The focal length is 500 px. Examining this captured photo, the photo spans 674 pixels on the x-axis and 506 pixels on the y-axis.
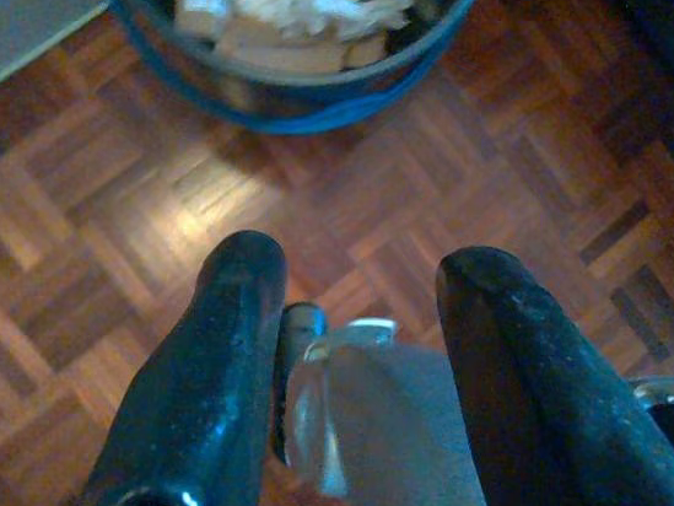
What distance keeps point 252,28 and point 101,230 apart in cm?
30.3

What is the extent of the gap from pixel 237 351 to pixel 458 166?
0.60m

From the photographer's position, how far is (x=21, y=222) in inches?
22.62

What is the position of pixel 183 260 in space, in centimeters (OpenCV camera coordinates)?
(-18.4, 1.0, 59.5)

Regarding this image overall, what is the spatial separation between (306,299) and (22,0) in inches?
16.96

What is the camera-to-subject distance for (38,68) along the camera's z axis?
0.57m

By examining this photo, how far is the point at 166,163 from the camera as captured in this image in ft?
1.93

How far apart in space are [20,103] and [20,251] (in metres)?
0.17

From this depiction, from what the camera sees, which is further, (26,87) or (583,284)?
(583,284)

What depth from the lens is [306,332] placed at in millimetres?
583

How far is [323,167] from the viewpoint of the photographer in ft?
1.99

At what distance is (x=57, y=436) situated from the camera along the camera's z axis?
0.58 meters

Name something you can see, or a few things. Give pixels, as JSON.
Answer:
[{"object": "waste bin", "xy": [289, 77]}]

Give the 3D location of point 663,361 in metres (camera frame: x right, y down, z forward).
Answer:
(0.431, 0.143, 0.669)

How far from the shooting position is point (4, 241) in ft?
1.88

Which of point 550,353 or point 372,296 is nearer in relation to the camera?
point 550,353

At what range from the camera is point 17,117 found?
22.36 inches

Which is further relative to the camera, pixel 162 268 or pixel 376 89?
pixel 162 268
